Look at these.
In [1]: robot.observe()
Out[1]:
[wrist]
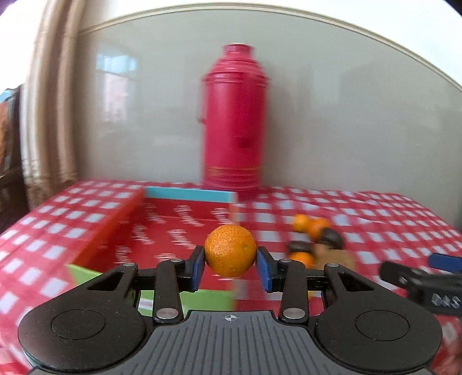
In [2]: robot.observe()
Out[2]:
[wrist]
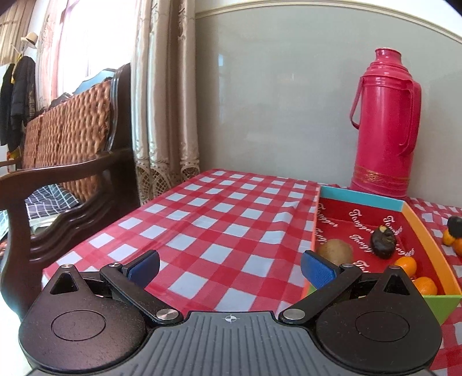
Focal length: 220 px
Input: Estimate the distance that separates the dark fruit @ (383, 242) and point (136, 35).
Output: I get 80.4 cm.
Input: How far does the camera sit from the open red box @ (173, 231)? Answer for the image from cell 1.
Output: I'd say 35.0 cm.
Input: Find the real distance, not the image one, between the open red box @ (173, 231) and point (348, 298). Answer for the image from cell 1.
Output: Roughly 31.9 cm in a straight line.
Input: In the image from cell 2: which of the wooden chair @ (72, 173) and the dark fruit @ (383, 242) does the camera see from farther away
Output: The wooden chair, I'd say.
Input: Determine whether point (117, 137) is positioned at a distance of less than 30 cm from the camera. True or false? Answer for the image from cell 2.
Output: False.
